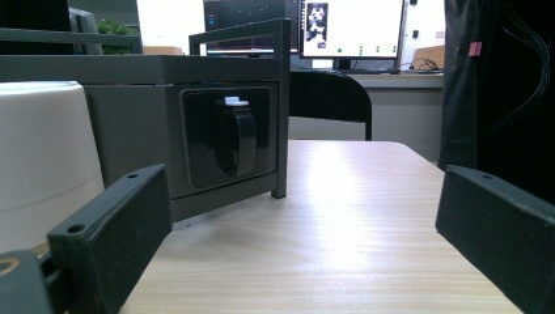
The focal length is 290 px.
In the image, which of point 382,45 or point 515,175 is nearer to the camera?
point 515,175

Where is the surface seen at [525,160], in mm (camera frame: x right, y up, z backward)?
(1025, -13, -1166)

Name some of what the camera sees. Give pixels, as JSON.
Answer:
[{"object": "container", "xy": [46, 162]}]

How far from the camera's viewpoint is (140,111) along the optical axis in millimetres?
182

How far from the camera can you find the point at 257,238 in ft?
0.679

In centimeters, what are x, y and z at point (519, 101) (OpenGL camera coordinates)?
(95.8, 22.1, -111.9)

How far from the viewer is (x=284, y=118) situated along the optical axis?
0.244m

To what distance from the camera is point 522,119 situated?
1.116m

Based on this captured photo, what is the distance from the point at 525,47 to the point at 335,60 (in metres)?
0.985

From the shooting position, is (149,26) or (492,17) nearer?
(492,17)

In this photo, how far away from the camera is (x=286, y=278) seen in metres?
0.165

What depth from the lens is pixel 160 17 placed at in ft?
12.212

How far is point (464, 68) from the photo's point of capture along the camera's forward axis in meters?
1.190

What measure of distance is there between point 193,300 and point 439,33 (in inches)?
172.20

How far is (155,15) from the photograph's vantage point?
3.724 m

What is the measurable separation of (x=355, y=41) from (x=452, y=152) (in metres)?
0.898

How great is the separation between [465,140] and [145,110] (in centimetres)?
136.8
